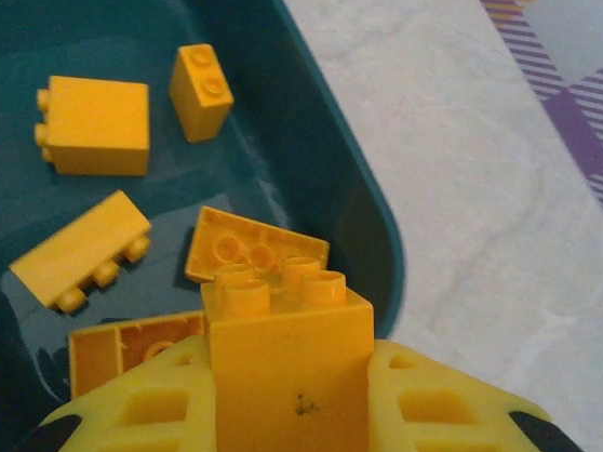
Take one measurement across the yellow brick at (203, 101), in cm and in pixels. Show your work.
Actual size ≈ 4.5 cm
Edge pixels: (182, 46), (216, 134)
Size in the image = √((216 − 182)² + (134 − 46)²) = 94 px
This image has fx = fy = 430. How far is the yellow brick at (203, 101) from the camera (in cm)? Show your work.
Distance from the camera = focal length × actual size / size in the image = 430 × 4.5 / 94 = 20.6 cm
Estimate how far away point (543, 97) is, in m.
0.425
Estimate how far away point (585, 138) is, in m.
0.408
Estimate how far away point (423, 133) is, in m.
0.293
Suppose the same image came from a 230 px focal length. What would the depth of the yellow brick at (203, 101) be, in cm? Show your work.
Distance from the camera = focal length × actual size / size in the image = 230 × 4.5 / 94 = 11.0 cm
